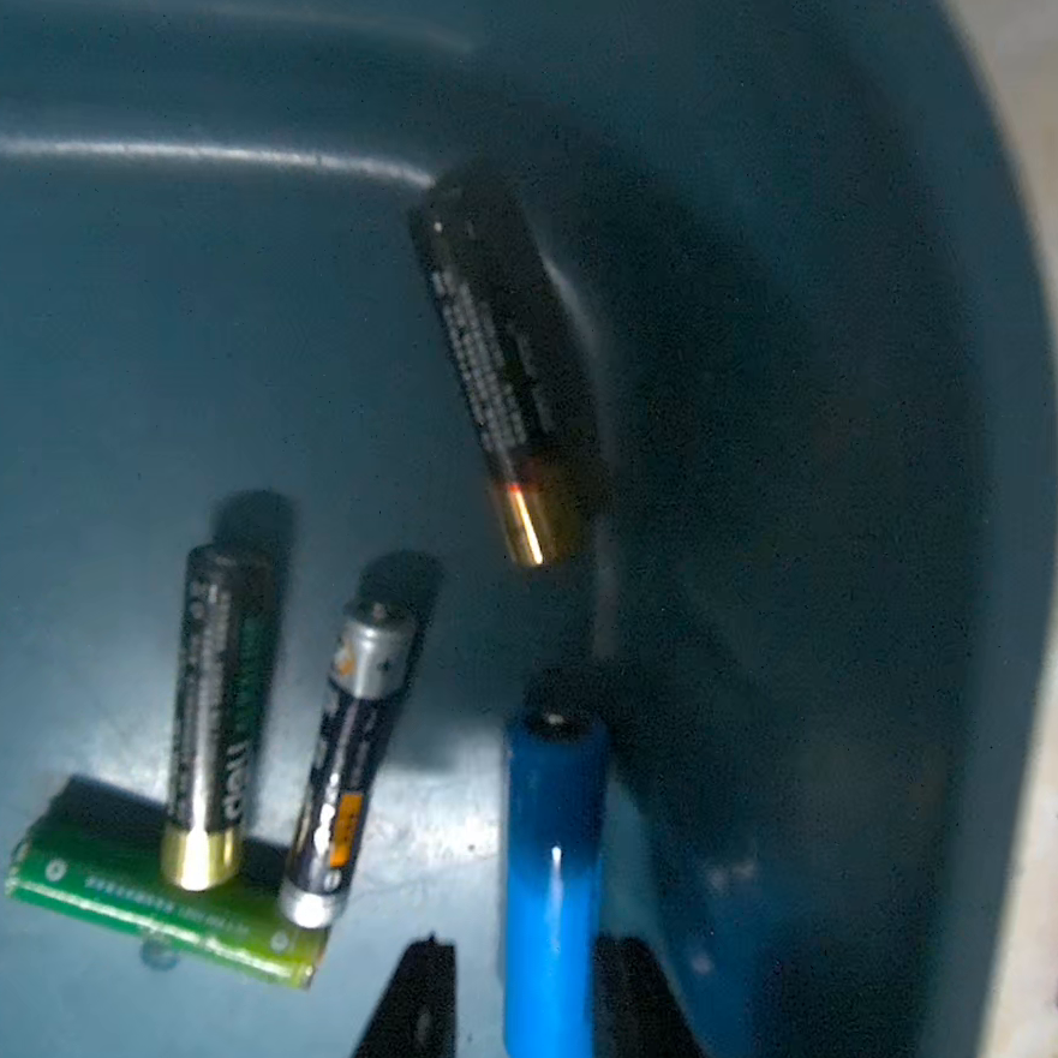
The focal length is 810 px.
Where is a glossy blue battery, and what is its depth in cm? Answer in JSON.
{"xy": [548, 882], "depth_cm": 11.0}
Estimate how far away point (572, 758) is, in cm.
10.7
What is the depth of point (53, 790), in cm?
11.4
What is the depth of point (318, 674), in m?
0.113
